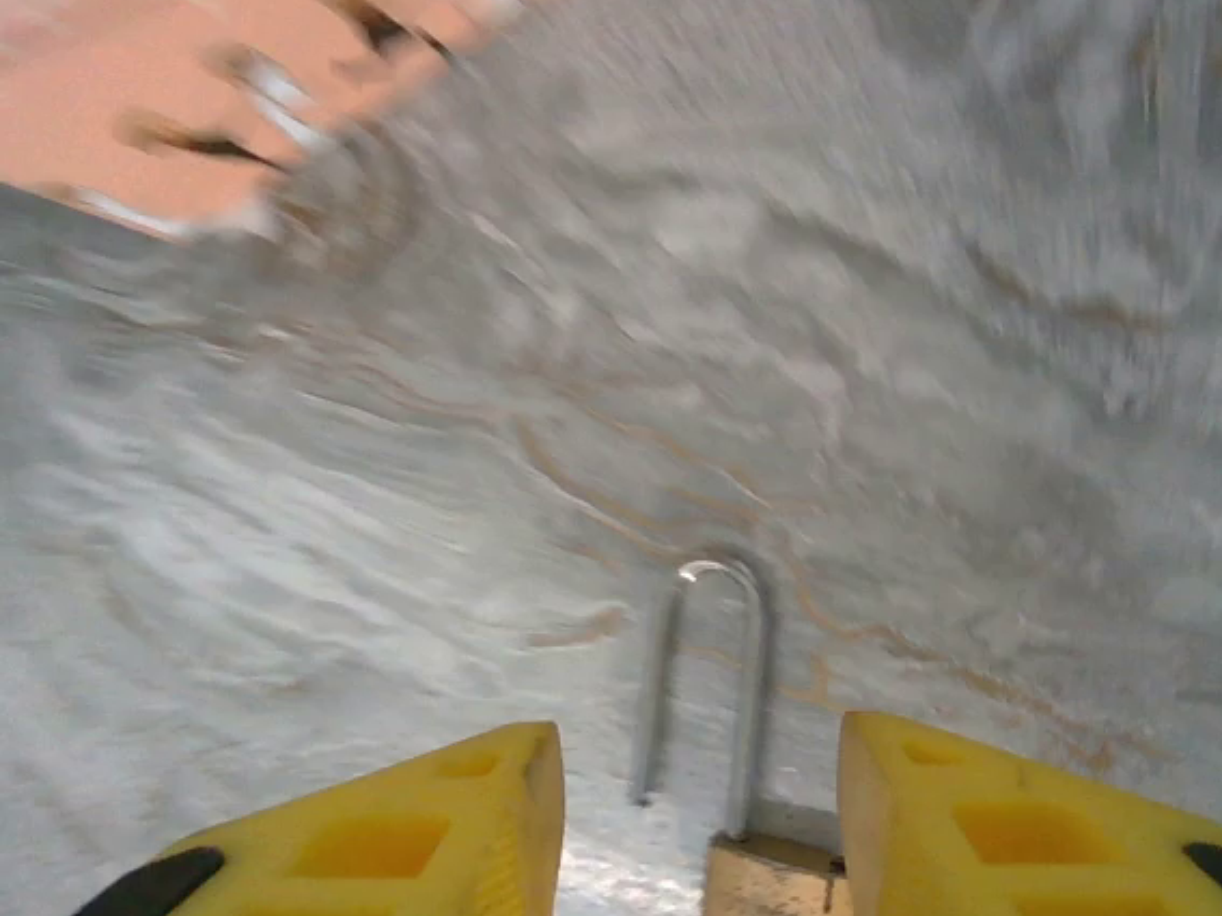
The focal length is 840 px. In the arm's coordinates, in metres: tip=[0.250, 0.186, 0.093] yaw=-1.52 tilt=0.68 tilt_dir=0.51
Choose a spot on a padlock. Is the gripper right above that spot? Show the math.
Padlock: at (779, 901)
Where the gripper would land: (833, 675)
Error right in the picture ≈ -0.009 m
Error up in the picture ≈ -0.040 m
Picture right, in the arm's axes = (cos(yaw), sin(yaw)) = (cos(-1.52), sin(-1.52)) = (0.051, -0.999)
Picture up, in the arm's axes = (-sin(yaw), cos(yaw)) = (0.999, 0.051)
Move = error right * picture right + error up * picture up = -0.009 * (0.051, -0.999) + (-0.040) * (0.999, 0.051) = (-0.040, 0.007) m
Goal = tip + move = (0.250, 0.186) + (-0.040, 0.007) = (0.210, 0.193) m
Length of the move = sqrt((-0.040)^2 + 0.007^2) = 0.041 m
Lined up (within 0.02 m)? 0.041 >= 0.02, so no
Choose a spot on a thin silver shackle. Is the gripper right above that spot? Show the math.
Thin silver shackle: at (716, 563)
Where the gripper would land: (833, 675)
Error right in the picture ≈ -0.023 m
Error up in the picture ≈ 0.022 m
Picture right, in the arm's axes = (cos(yaw), sin(yaw)) = (cos(-1.52), sin(-1.52)) = (0.051, -0.999)
Picture up, in the arm's axes = (-sin(yaw), cos(yaw)) = (0.999, 0.051)
Move = error right * picture right + error up * picture up = -0.023 * (0.051, -0.999) + 0.022 * (0.999, 0.051) = (0.021, 0.024) m
Goal = tip + move = (0.250, 0.186) + (0.021, 0.024) = (0.271, 0.210) m
Length of the move = sqrt(0.021^2 + 0.024^2) = 0.032 m
Lined up (within 0.02 m)? 0.032 >= 0.02, so no
